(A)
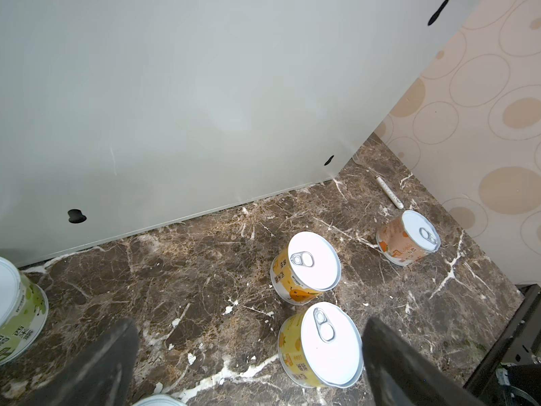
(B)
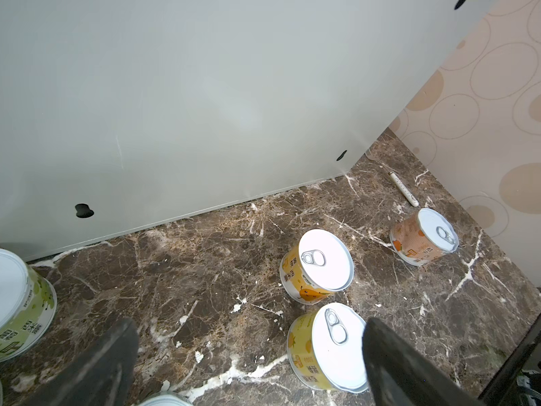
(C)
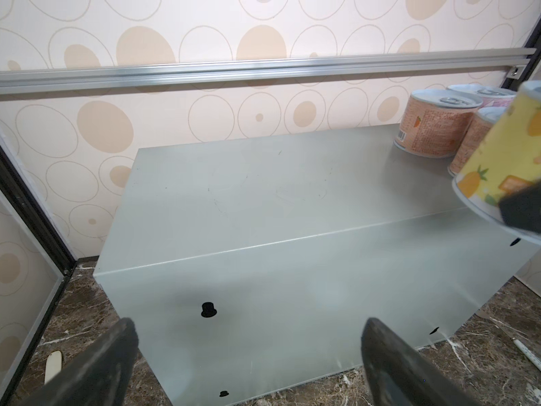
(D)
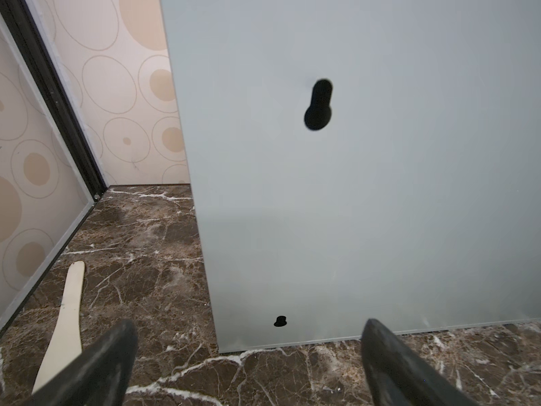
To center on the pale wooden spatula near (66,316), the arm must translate left.
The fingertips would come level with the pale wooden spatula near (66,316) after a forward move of 16 cm.
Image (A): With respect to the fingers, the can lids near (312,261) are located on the right.
